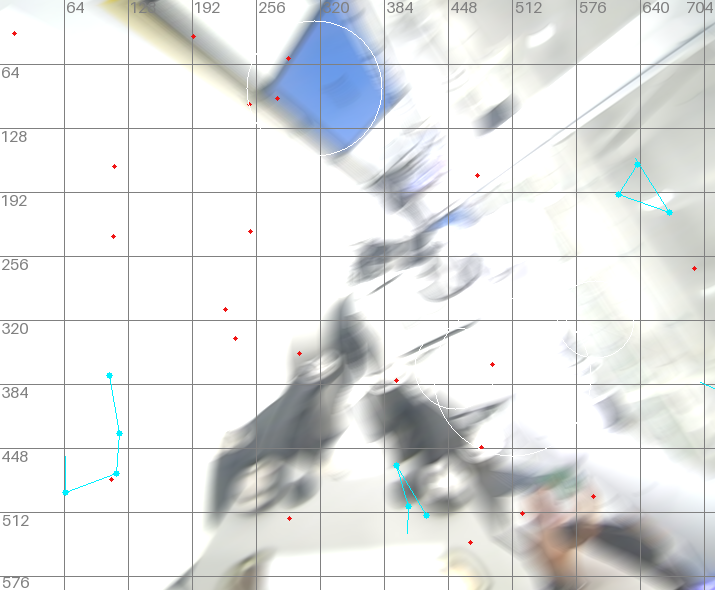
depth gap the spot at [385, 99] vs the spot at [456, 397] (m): 1.50
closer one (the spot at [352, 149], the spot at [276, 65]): spot at [276, 65]
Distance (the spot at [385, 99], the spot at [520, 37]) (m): 1.91
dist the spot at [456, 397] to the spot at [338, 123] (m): 2.79
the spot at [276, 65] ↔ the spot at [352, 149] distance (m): 1.32
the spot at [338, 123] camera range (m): 2.60
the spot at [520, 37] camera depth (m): 2.77
